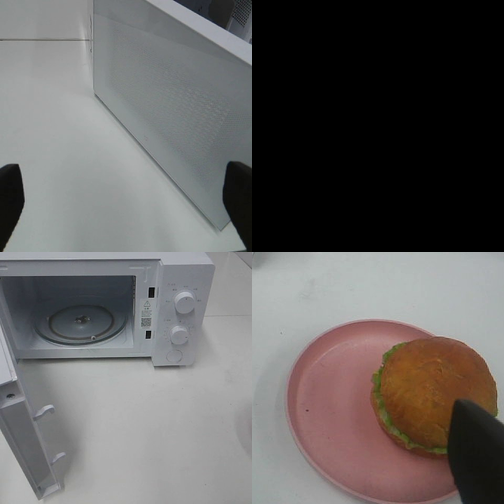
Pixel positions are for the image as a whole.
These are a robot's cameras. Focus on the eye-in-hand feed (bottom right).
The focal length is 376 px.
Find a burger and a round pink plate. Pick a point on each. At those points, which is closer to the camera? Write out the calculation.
Burger: at (434, 388), depth ≈ 30.6 cm
Round pink plate: at (333, 408), depth ≈ 38.8 cm
Comparison: 30.6 < 38.8
Answer: burger
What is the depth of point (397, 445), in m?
0.364
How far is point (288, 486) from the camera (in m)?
0.339
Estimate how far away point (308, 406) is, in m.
0.388
